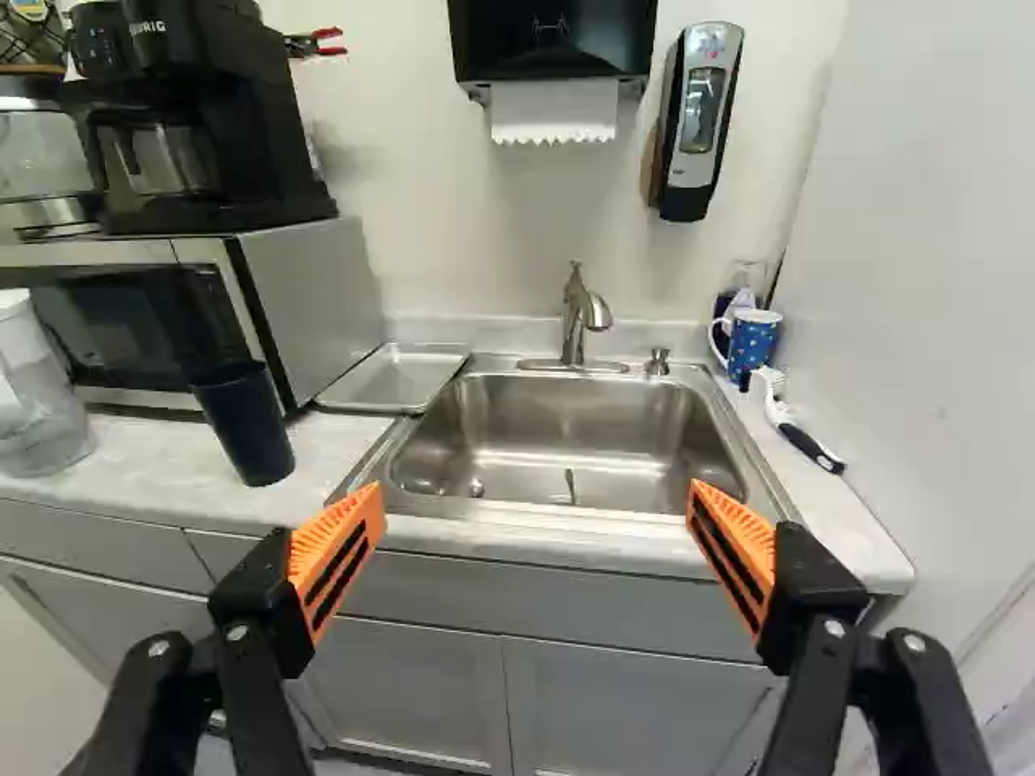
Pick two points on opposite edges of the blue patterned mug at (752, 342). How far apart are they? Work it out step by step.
Actual size ≈ 11.3 cm
Edge pixels: (734, 312), (765, 363)
Size in pixels = √((765 - 734)² + (363 - 312)²) = 60 px
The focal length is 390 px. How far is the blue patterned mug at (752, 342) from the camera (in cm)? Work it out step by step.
Distance from the camera = focal length × actual size / size in pixels = 390 × 11.3 / 60 = 73.5 cm
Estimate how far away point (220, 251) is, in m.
0.51
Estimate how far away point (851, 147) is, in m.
0.55
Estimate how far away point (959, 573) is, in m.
0.34
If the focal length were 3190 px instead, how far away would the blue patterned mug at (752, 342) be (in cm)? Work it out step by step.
Distance from the camera = focal length × actual size / size in pixels = 3190 × 11.3 / 60 = 600.8 cm
